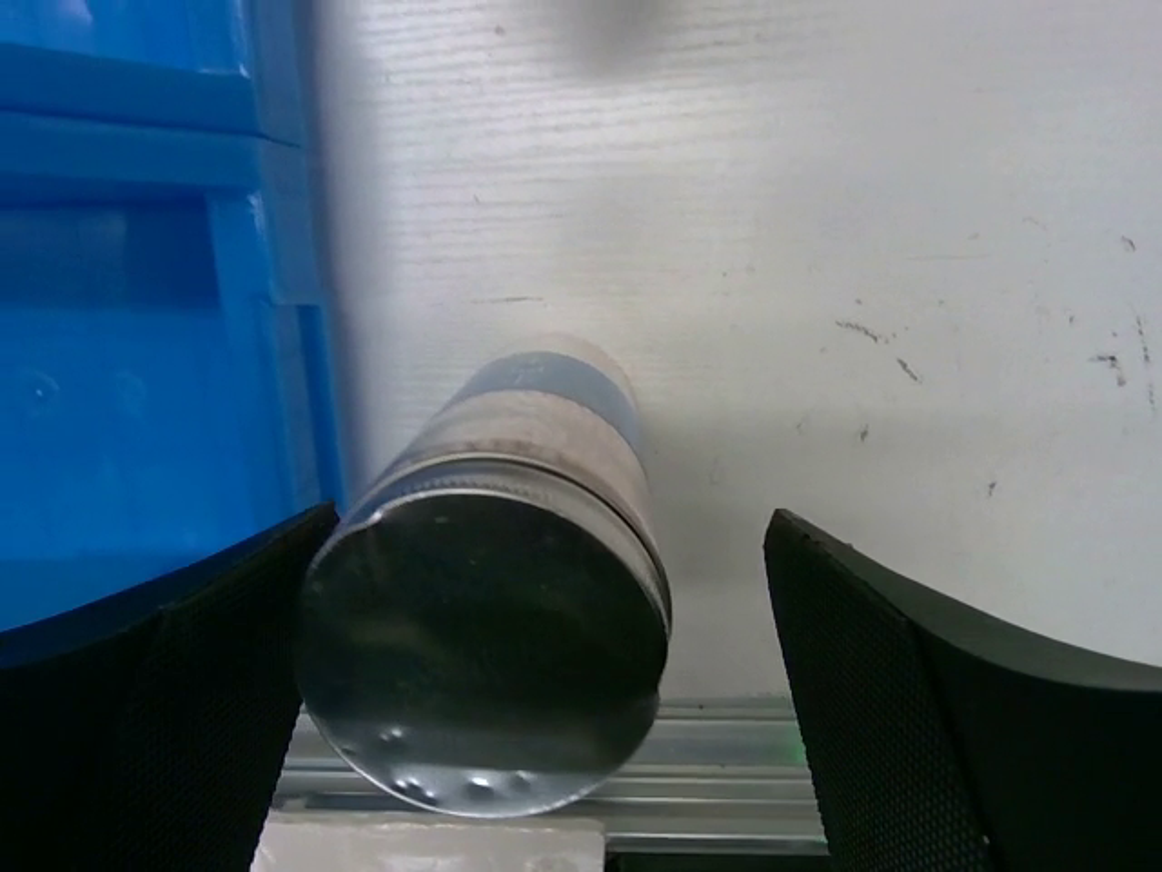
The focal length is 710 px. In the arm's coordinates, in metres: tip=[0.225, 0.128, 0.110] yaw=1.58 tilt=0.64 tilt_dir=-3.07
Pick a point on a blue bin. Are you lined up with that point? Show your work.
Blue bin: at (167, 409)
Where the gripper would land, going straight down: (551, 526)
Error right in the image: about -0.145 m
Error up in the image: about 0.003 m
Image right, in the arm's axes = (cos(yaw), sin(yaw)) = (cos(1.58), sin(1.58)) = (-0.009, 1.000)
Image up, in the arm's axes = (-sin(yaw), cos(yaw)) = (-1.000, -0.009)
Move = error right * image right + error up * image up = -0.145 * (-0.009, 1.000) + 0.003 * (-1.000, -0.009) = (-0.002, -0.145) m
Goal = tip + move = (0.225, 0.128) + (-0.002, -0.145) = (0.223, -0.017) m
Length of the move = sqrt((-0.002)^2 + (-0.145)^2) = 0.145 m
Lined up (within 0.02 m)? 0.145 >= 0.02, so no
